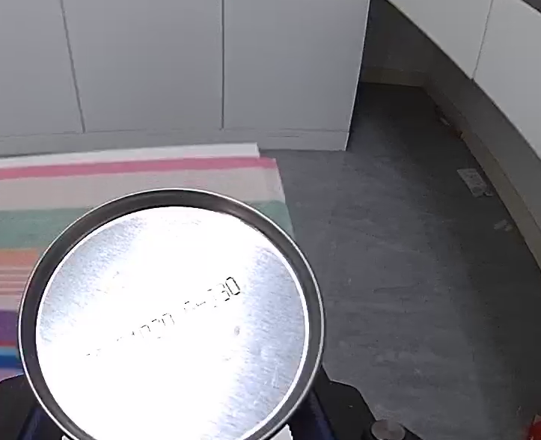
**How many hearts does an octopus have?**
An octopus has three hearts.

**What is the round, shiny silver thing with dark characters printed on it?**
It looks like the flat metal end of a can, with a printed code on it.

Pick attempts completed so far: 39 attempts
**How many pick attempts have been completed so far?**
So far, 39 pick attempts have been completed.

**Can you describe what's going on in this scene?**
A round metal can end is held up close to the camera, above a colourful striped surface. Behind it are plain pale panels that look like cabinet fronts, and a dark grey floor runs along the right side. A few small scraps lie on the floor near the right-hand edge.

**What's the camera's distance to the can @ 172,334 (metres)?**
0.08 m.

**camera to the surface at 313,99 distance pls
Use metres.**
1.48 m.

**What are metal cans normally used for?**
They are normally used to store and preserve things such as food or drink.

